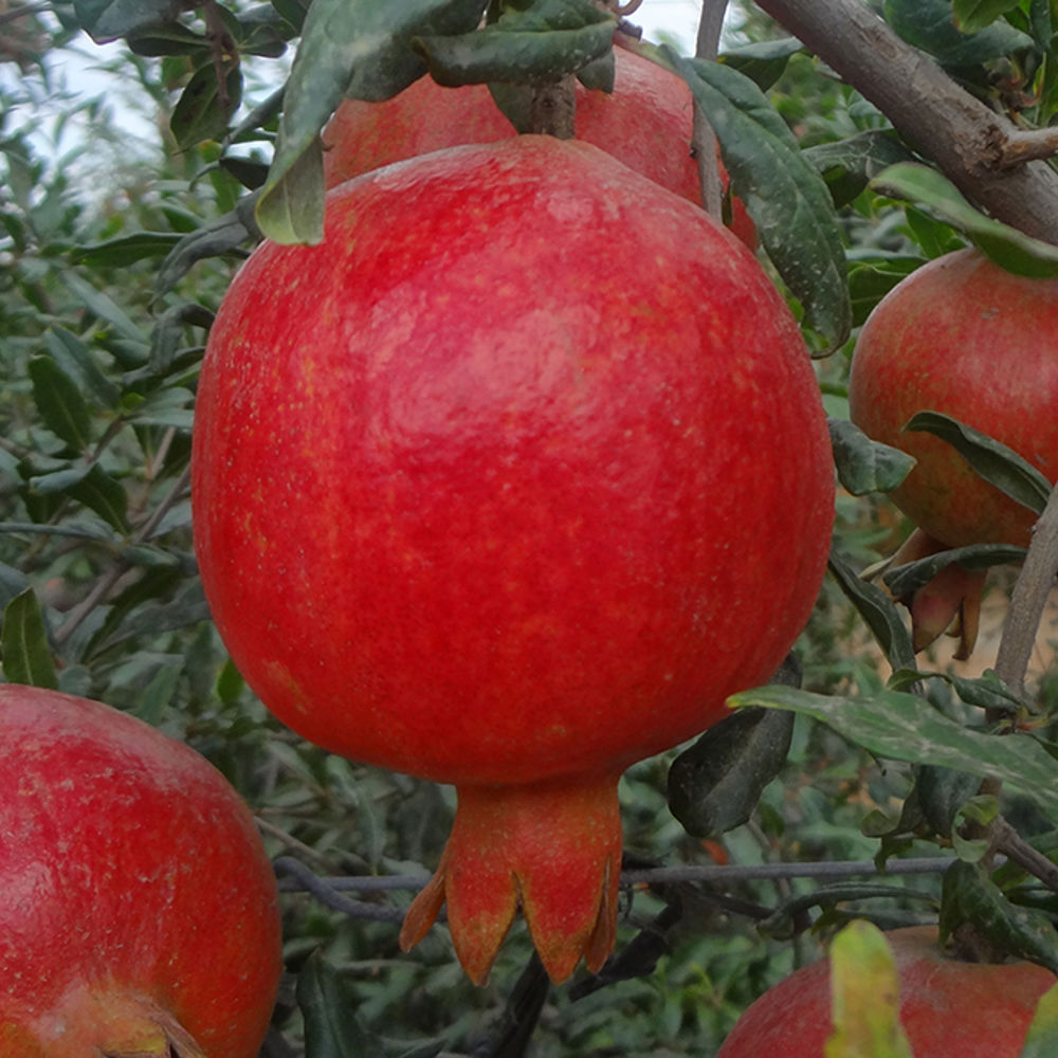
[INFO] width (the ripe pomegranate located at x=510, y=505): 83 millimetres
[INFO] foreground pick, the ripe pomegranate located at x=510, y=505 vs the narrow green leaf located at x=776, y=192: the ripe pomegranate
